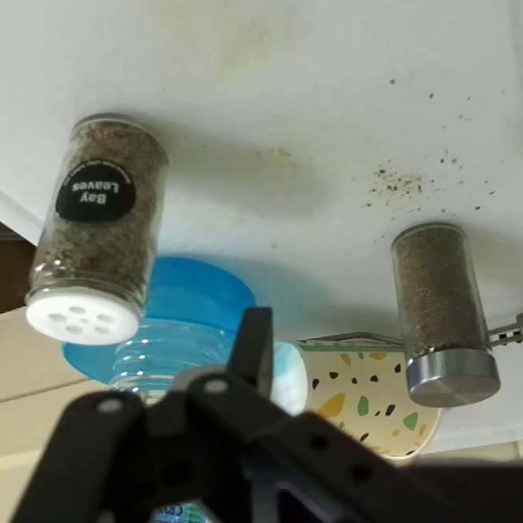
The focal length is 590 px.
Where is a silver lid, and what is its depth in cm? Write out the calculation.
Pixel: (453, 378)
Edge pixels: (407, 386), (496, 369)
Apparent size = sqrt((496 - 407)**2 + (386 - 369)**2) = 91 px
Physical size ~ 4.2 cm
Distance = focal length * physical size / apparent size = 590 * 4.2 / 91 = 27.2 cm
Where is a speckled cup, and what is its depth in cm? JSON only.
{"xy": [361, 393], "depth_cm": 36.3}
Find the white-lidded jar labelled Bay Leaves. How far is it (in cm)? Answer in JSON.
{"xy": [101, 216], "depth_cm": 21.6}
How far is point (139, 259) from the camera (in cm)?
22.2
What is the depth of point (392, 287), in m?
0.375
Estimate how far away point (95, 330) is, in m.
0.222
